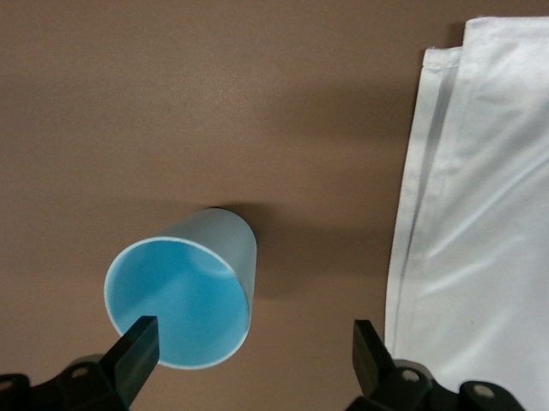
Input: lateral offset of the blue cup at 184,300 from the gripper fingers?
Output: Left 5.2 cm.
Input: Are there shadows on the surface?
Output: Yes, soft shadows fall on the surface, including beside the cup and the cloth.
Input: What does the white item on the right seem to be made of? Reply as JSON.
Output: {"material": "fabric"}
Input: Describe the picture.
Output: A light blue cup lies on a plain brown surface beside a folded white cloth, with two black gripper fingers at the bottom edge.
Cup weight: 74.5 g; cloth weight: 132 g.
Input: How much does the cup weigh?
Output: The cup weighs 74.5 g.
Input: What is the forward (approach-axis) distance from the jaw tips to the blue cup at 184,300?
Output: 5.8 cm.
